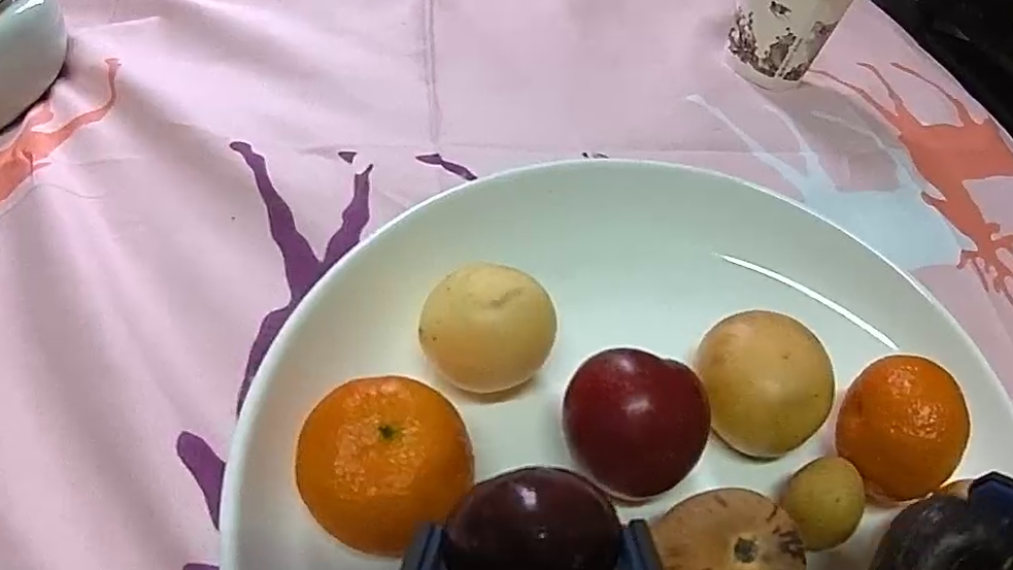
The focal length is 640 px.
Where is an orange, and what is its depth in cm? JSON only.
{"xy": [384, 464], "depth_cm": 14.2}
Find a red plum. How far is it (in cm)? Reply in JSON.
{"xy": [637, 423], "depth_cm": 15.8}
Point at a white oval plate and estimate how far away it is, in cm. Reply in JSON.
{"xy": [632, 216], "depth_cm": 22.3}
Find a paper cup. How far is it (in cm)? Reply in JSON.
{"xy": [791, 10], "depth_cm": 29.1}
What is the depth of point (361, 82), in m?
0.292
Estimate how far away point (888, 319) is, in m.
0.214
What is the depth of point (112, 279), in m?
0.202
